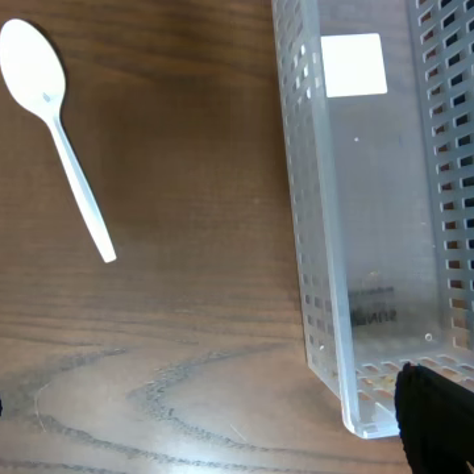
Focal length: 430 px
How far must the fingertips go to be at the white basket located at (435,256)? Round it.
Answer:
0.28 m.
Needed: the hand-frame displacement taking the fingertips to the white spoon located at (32,67). Round it.
Answer:
Left by 0.11 m; up by 0.05 m; forward by 0.24 m.
Right or left: which way to slide the gripper toward the white utensil handle located at (84,198)?
Answer:
Left.
What's the along-axis gap between the gripper tips and the white utensil handle located at (84,198)? Round it.
Answer:
0.20 m.
